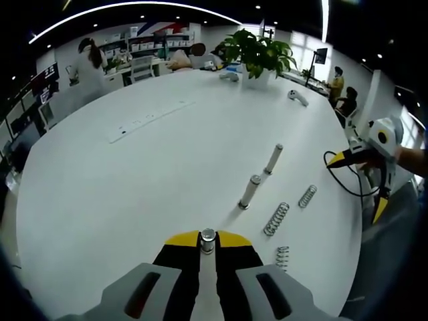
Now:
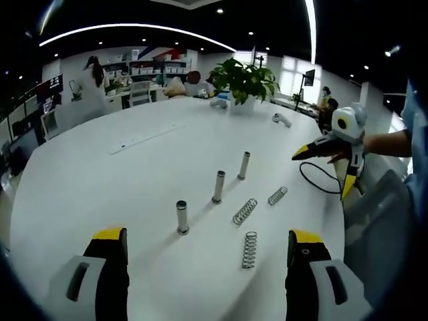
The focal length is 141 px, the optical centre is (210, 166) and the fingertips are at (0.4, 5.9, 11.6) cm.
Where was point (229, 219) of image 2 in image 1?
[259, 229]
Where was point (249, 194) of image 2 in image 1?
[278, 194]
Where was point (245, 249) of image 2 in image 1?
[277, 266]
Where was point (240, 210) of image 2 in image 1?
[271, 219]
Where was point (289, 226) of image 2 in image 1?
[322, 236]
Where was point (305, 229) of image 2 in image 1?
[336, 240]
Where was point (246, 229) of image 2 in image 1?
[277, 240]
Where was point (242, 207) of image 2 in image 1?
[273, 215]
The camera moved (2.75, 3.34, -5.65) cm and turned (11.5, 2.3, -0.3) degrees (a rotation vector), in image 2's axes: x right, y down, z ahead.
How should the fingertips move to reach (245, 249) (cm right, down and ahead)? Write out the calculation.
In image 1: (277, 266)
Lens distortion: too large to triangulate
Depth ≈ 15.9 cm
Right of the camera ≈ 4.7 cm
Down from the camera ≈ 11.0 cm
Offset = (right, down, depth) − fingertips = (4.7, 11.0, 15.9) − (0.4, 5.9, 11.6) = (4.3, 5.1, 4.3) cm
Between the fingers? no
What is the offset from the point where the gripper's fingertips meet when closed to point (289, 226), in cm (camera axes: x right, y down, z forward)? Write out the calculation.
In image 1: (322, 236)
Lens distortion: too large to triangulate
Depth ≈ 19.0 cm
Right of the camera ≈ 13.1 cm
Down from the camera ≈ 9.8 cm
Offset = (right, down, depth) − fingertips = (13.1, 9.8, 19.0) − (0.4, 5.9, 11.6) = (12.7, 3.9, 7.4) cm
Between the fingers? no
